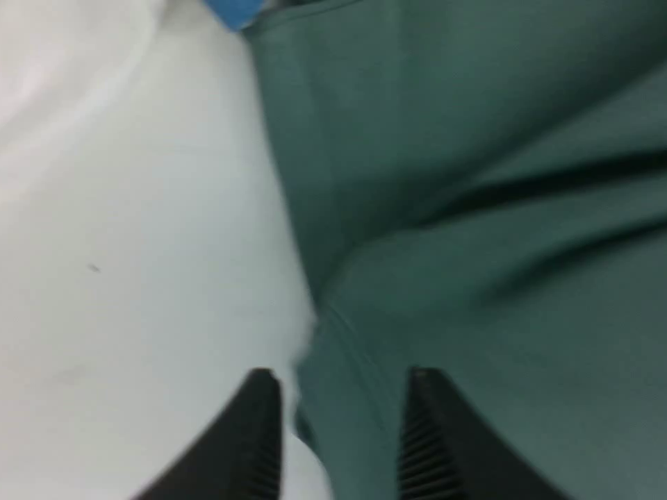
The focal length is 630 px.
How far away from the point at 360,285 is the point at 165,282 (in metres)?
0.079

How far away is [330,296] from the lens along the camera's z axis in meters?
0.247

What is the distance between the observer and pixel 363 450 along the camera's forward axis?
0.839 feet

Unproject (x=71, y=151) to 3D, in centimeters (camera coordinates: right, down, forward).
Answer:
(-10.4, -3.9, 25.0)

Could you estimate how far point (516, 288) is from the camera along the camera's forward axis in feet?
0.786

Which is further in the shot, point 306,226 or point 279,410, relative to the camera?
point 306,226

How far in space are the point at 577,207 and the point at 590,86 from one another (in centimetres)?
4.3

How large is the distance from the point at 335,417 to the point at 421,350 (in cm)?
4.5

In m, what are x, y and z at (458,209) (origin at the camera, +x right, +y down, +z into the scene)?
(0.047, -0.015, 0.236)

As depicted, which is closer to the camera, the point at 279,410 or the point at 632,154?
the point at 279,410

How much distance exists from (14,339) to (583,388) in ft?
0.760

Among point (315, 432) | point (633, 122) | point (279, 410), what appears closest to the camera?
point (279, 410)

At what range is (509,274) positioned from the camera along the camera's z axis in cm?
23.8

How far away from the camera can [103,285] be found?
0.843ft

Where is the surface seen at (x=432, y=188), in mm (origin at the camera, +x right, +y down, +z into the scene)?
(37, -23, 237)

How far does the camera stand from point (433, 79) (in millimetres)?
229

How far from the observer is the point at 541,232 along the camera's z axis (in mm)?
232

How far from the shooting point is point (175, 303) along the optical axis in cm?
25.6

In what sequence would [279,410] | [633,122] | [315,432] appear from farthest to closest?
1. [315,432]
2. [633,122]
3. [279,410]

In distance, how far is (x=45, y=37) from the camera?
0.227 m

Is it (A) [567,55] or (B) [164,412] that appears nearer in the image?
(A) [567,55]

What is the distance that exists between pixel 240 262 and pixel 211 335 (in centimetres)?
3.3

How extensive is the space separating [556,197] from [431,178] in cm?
4.6
